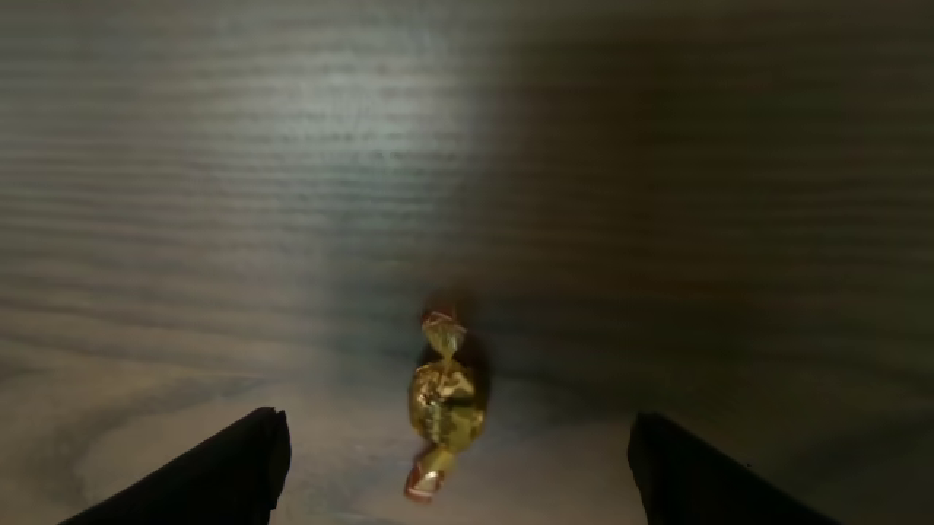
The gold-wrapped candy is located 1 in from the end effector's fingertips.
